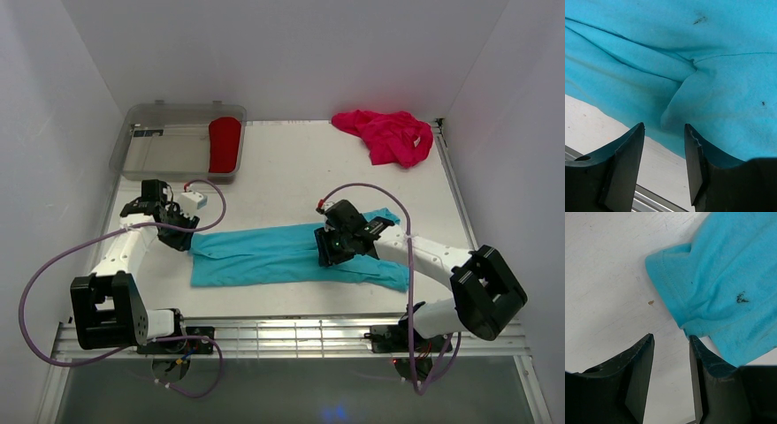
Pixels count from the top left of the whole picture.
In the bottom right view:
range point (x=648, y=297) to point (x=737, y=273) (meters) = 0.095
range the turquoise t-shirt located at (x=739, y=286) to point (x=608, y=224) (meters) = 0.135
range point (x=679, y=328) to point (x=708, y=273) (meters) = 0.076
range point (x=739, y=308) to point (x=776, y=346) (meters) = 0.074
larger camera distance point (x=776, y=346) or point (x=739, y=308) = point (x=776, y=346)
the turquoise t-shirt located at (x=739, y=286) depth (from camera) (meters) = 0.166
